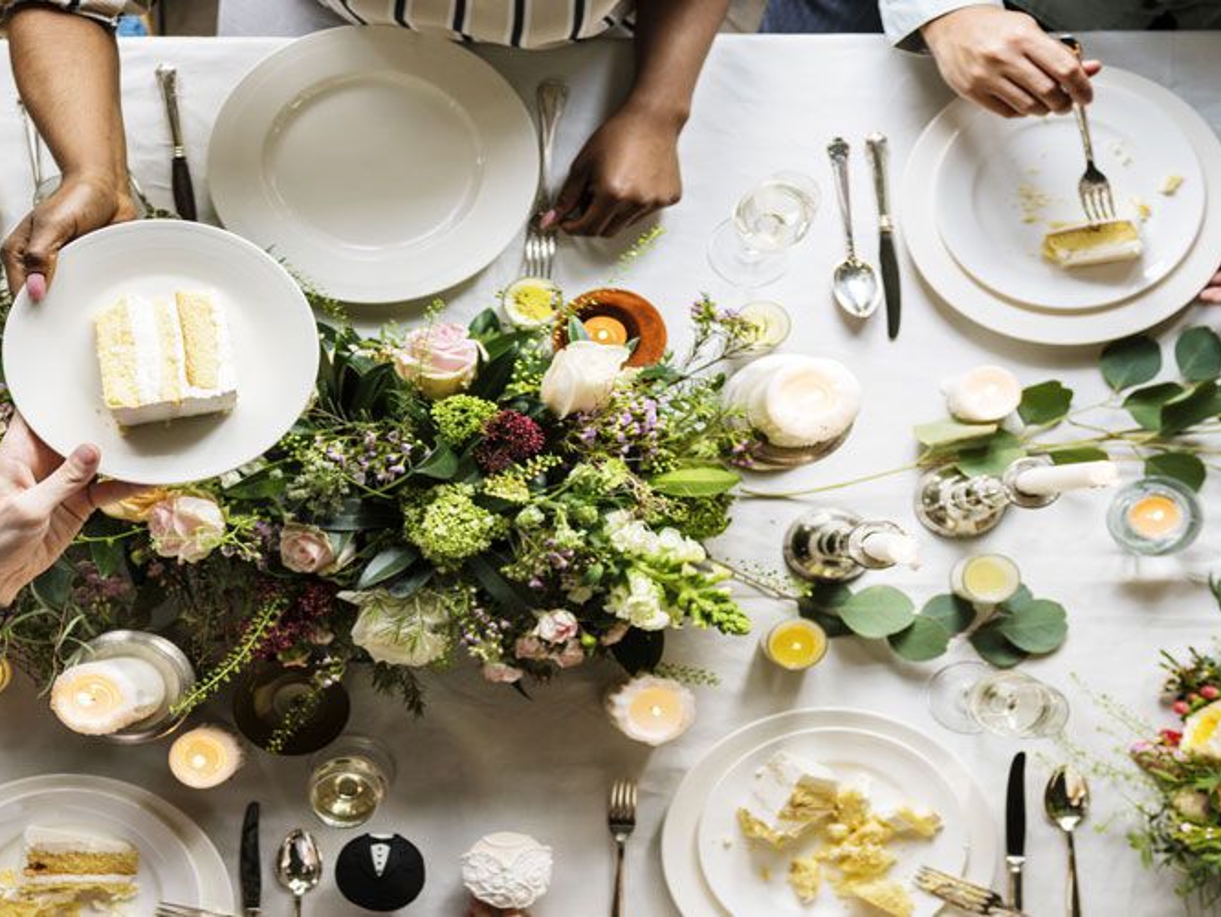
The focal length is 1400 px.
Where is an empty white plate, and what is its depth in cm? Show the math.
Pixel: (373, 164)
Edges: (209, 145), (536, 180)
Size in pixels = √((536 - 209)² + (180 - 145)²) = 329 px
True size ≈ 28.1 cm
Distance = focal length · true size / size in pixels = 1400 · 28.1 / 329 = 119.6 cm
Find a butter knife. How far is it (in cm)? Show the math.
Pixel: (886, 233)
Edges: (877, 134), (895, 340)
Size in pixels = √((895 - 877)² + (340 - 134)²) = 207 px
True size ≈ 17.9 cm
Distance = focal length · true size / size in pixels = 1400 · 17.9 / 207 = 121.1 cm
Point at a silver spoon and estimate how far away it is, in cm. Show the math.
Pixel: (851, 266)
Edges: (836, 136), (857, 318)
Size in pixels = √((857 - 836)² + (318 - 136)²) = 183 px
True size ≈ 15.8 cm
Distance = focal length · true size / size in pixels = 1400 · 15.8 / 183 = 120.9 cm
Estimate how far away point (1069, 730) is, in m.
1.211
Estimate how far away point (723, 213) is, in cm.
122.8
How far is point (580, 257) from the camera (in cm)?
122.6
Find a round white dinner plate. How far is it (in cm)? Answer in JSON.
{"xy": [1064, 321], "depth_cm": 120.6}
